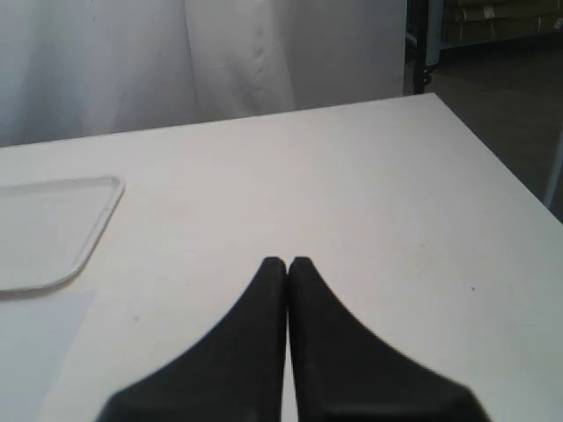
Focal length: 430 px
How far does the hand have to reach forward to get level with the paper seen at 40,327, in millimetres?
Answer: 207 millimetres
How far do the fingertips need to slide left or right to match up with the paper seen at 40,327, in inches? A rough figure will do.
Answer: 8 inches to the left
